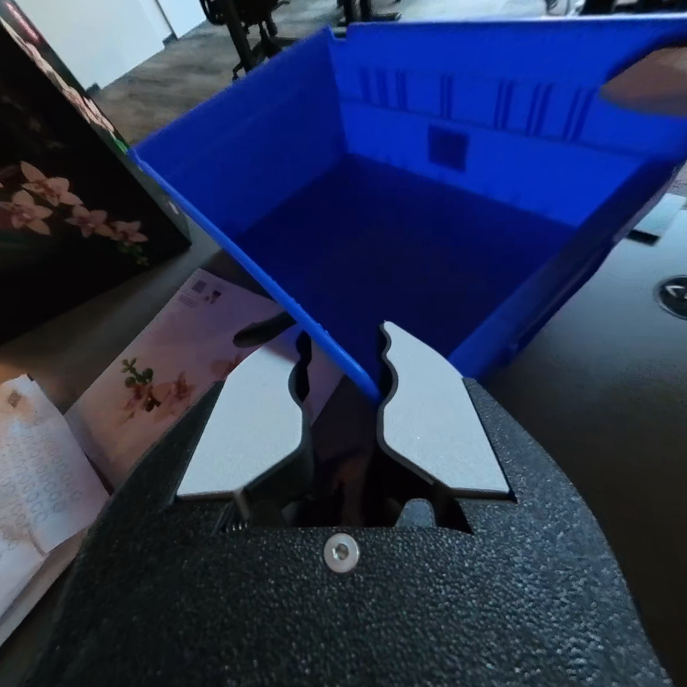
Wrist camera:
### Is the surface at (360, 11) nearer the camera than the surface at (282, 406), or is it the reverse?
surface at (282, 406)

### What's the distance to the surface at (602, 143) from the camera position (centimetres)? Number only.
17

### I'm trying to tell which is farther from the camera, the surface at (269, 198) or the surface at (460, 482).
surface at (269, 198)

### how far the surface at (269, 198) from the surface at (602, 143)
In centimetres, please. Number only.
27

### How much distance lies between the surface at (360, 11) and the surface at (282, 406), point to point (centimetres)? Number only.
343

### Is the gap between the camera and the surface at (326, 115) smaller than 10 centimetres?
Nope

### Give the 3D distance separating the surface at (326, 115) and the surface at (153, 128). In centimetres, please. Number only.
292

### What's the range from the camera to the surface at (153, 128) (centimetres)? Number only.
234

